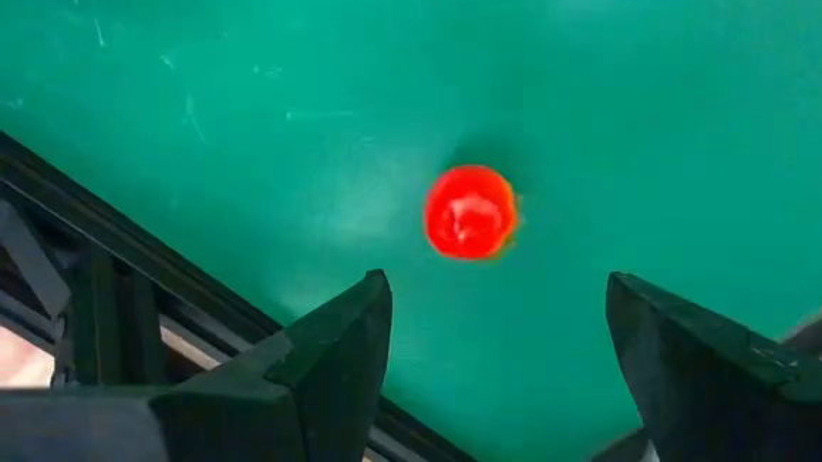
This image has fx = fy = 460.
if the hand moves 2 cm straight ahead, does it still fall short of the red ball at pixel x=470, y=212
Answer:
yes
